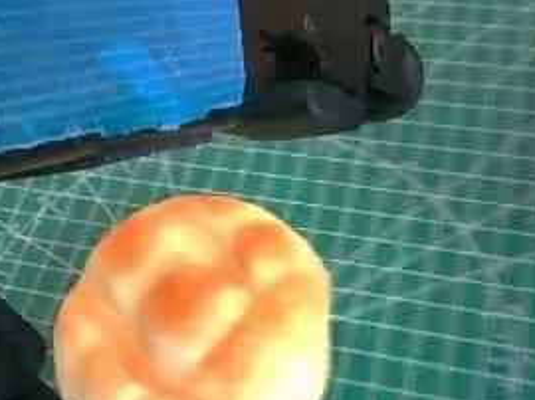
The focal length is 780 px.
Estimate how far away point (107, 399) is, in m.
0.197
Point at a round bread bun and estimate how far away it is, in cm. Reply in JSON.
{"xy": [189, 325], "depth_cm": 19.4}
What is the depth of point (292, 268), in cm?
20.8
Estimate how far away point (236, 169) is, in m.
0.269
